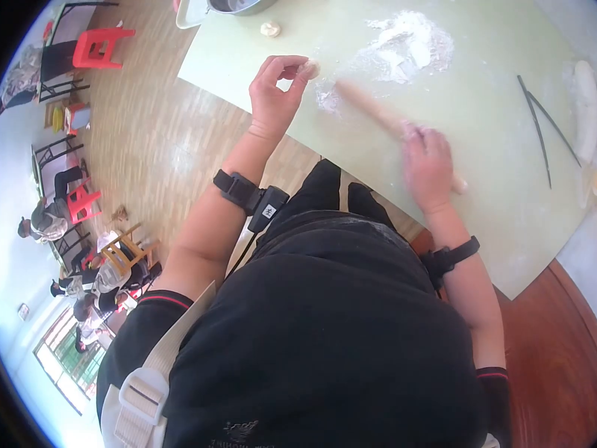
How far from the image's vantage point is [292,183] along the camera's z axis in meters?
1.20

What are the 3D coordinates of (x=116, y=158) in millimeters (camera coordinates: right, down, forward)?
(-1568, -536, 1430)

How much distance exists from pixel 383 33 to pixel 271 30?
0.18 m

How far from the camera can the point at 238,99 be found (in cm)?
36.4

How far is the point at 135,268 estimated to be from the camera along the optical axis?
1.40 m

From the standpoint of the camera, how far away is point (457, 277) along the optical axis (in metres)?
0.27

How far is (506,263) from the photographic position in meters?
0.37

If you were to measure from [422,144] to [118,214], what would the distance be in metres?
2.22

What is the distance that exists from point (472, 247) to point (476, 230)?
13.0cm

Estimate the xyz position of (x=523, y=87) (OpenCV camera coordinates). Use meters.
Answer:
(0.399, -0.253, 0.202)

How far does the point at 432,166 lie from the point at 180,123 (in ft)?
4.54

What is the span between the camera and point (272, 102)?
0.25 meters

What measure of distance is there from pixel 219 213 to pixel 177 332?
165 mm

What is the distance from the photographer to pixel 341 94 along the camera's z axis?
12.64 inches

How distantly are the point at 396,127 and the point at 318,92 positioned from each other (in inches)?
5.53

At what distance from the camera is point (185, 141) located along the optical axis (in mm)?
1215

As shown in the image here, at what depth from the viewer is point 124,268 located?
134.6cm

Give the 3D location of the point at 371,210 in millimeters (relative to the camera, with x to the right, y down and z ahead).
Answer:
(305, -57, 926)
